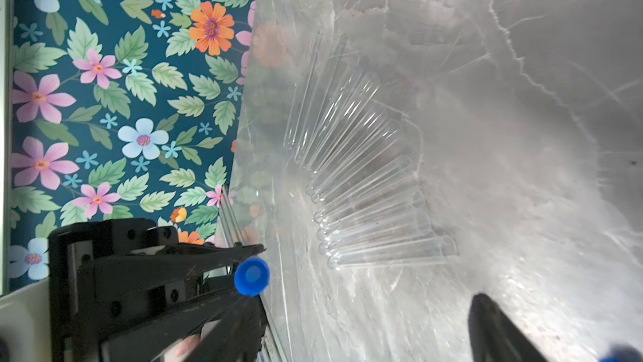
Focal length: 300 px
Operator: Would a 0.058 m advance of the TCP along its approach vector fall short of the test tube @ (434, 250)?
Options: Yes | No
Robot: Yes
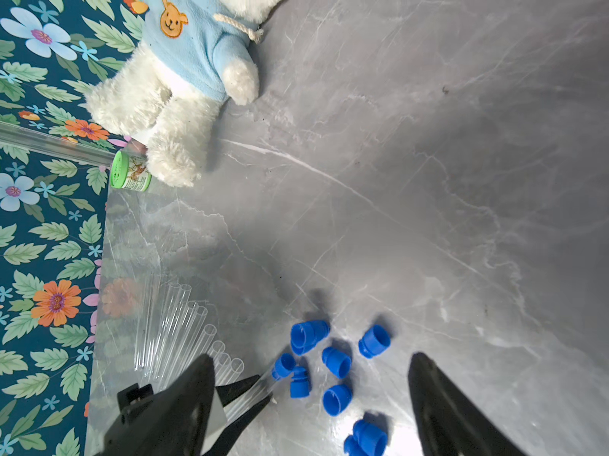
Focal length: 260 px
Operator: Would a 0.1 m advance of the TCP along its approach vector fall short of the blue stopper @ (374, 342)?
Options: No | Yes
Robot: No
